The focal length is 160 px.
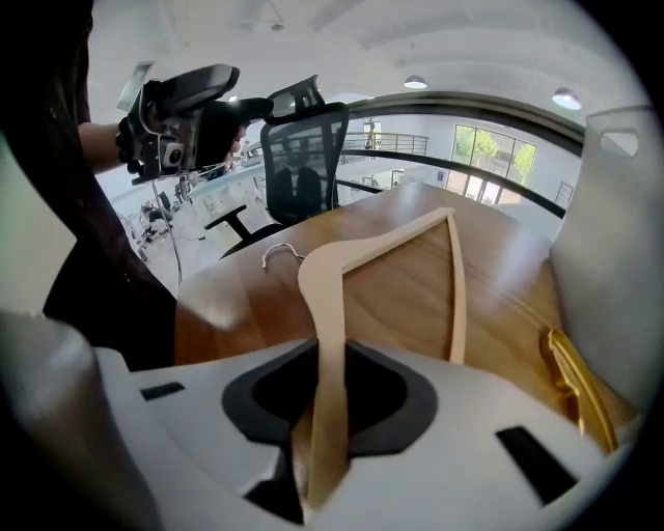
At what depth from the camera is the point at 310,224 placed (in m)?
0.245

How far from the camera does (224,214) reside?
0.646 metres

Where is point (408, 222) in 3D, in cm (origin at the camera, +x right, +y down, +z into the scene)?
(11.6, -5.8, 21.9)

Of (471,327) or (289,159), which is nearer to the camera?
(471,327)

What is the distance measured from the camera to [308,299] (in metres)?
0.133

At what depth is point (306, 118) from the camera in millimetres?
517

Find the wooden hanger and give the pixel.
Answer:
(324, 310)

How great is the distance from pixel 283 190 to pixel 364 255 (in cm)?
73.3

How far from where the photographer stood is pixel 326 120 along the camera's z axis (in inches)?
19.28

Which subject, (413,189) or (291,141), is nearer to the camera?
(413,189)

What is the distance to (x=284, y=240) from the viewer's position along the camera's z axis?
21.8cm

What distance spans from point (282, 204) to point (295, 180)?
15.7cm

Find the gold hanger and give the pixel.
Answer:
(570, 372)

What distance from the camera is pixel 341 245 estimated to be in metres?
0.169

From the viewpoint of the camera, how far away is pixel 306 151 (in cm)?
59.1

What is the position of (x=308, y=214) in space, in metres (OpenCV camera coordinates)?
(-0.113, -0.225, 0.729)

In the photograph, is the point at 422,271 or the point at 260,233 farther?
the point at 260,233

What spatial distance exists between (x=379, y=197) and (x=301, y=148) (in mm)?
519

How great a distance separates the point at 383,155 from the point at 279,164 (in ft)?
1.625
